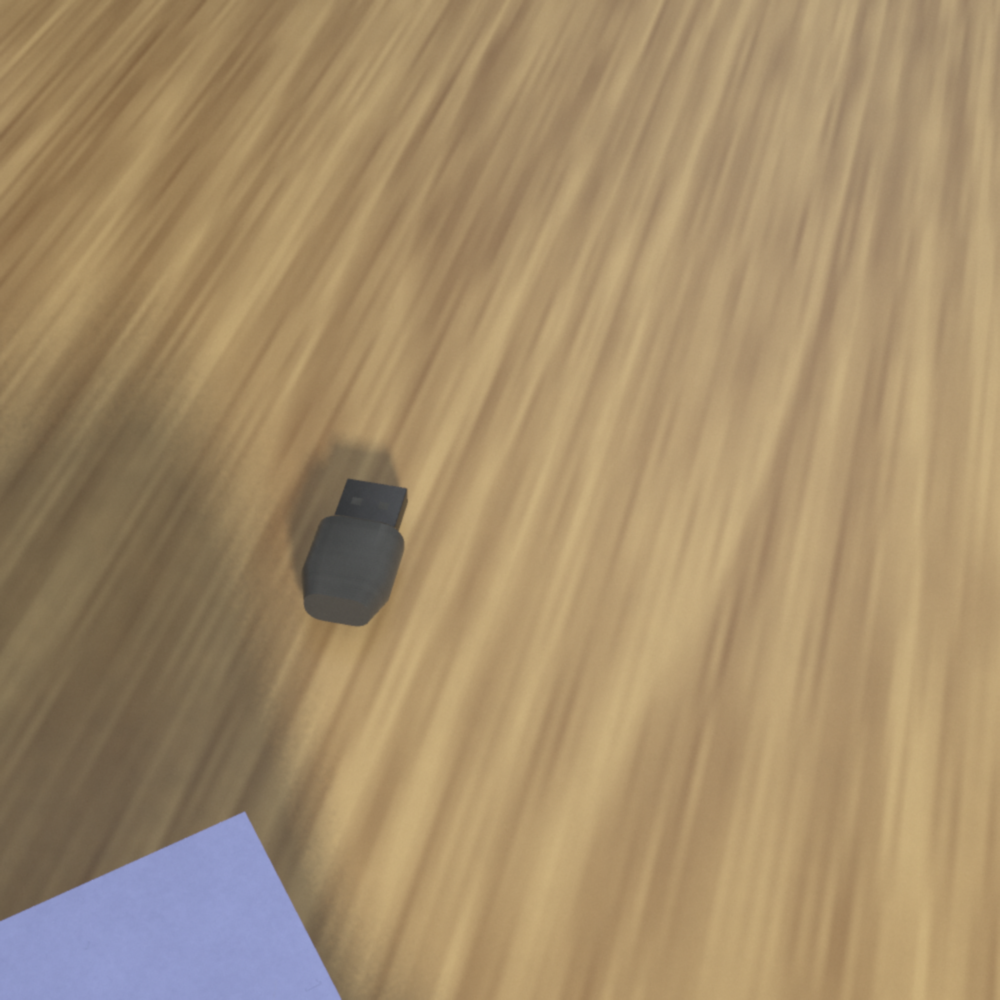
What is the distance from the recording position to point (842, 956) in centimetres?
23.7

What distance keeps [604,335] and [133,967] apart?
0.20m

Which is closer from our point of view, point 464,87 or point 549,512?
point 549,512

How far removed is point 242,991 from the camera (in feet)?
0.54

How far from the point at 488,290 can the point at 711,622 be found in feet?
0.34

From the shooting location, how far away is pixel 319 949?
23.5 cm

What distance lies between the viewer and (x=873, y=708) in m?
0.27

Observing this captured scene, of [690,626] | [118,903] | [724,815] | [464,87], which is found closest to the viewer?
[118,903]

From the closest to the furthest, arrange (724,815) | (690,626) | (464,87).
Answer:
(724,815)
(690,626)
(464,87)

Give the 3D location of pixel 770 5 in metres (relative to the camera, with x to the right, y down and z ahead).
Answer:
(0.077, -0.142, 0.434)

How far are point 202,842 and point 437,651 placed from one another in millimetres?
100

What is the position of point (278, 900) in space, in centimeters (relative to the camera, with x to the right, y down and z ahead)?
(-2.5, 4.6, 17.3)

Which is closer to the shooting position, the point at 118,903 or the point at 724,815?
the point at 118,903

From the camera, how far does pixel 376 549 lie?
0.28 meters

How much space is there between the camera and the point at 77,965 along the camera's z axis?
167 millimetres

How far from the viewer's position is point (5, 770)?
0.836 feet

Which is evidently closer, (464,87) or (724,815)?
(724,815)

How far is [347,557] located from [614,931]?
82 millimetres

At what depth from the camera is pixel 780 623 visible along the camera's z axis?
0.923ft

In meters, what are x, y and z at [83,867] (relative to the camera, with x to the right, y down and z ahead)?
(-0.067, 0.059, 0.243)

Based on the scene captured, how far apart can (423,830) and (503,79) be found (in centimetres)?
22.7

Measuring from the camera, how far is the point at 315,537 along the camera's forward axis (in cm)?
28.1
